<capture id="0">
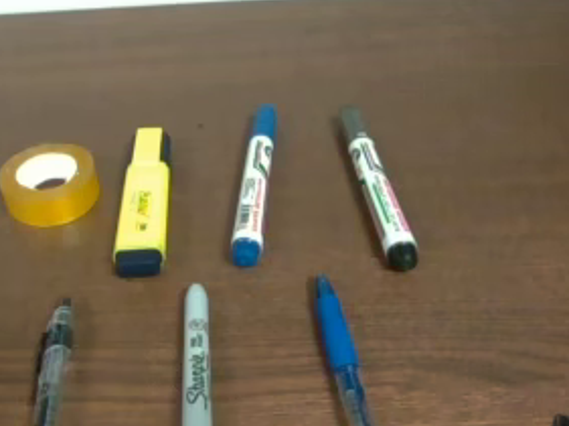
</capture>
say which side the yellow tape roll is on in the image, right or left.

left

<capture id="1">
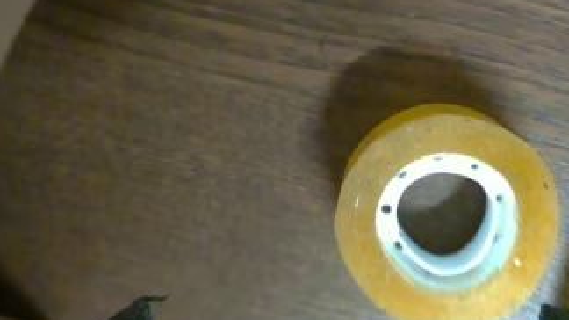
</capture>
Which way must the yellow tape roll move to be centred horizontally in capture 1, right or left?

left

